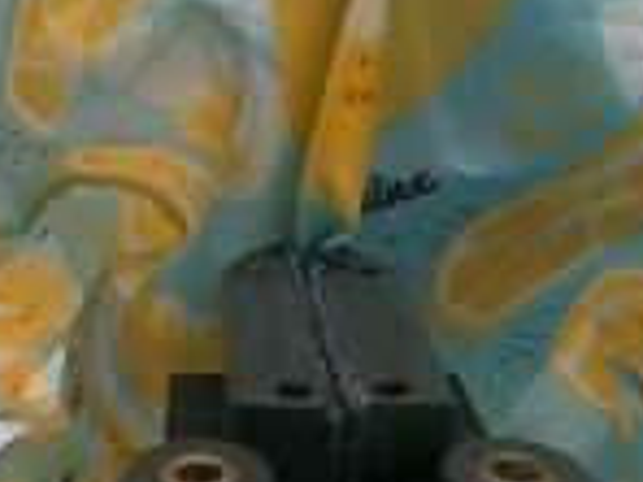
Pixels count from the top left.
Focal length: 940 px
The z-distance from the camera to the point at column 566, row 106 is 12.6 centimetres.
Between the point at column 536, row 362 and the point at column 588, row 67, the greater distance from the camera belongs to the point at column 536, row 362.
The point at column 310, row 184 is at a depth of 11.1 centimetres.
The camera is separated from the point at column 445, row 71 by 12.2 centimetres.
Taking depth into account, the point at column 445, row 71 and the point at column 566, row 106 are 1.6 centimetres apart.
